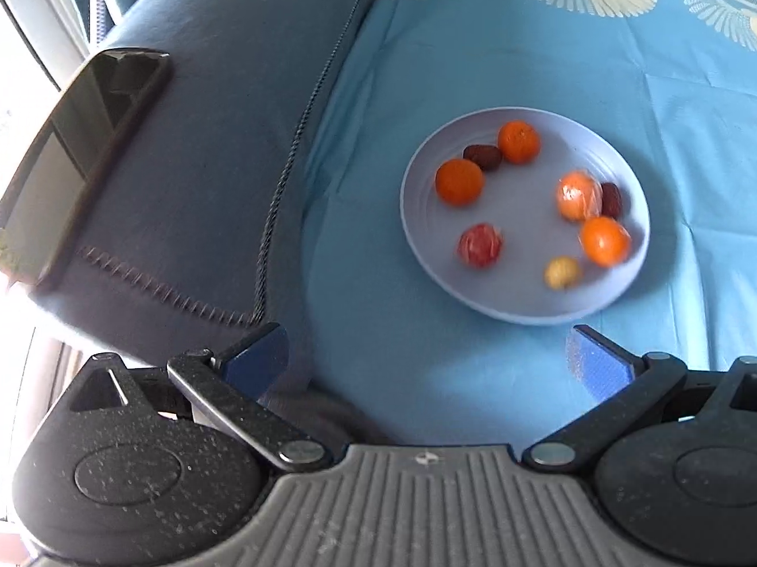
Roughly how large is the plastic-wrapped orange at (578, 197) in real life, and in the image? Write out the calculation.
True size ≈ 4.0 cm
Edges: (578, 170), (578, 221)
Size in pixels = 221 - 170 = 51 px
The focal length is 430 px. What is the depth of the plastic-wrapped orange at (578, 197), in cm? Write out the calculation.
Depth = focal length × true size / size in pixels = 430 × 4.0 / 51 = 33.7 cm
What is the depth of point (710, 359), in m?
0.272
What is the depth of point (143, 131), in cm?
20.1
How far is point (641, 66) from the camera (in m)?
0.445
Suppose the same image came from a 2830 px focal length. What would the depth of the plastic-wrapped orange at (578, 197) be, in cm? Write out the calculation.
Depth = focal length × true size / size in pixels = 2830 × 4.0 / 51 = 222.0 cm
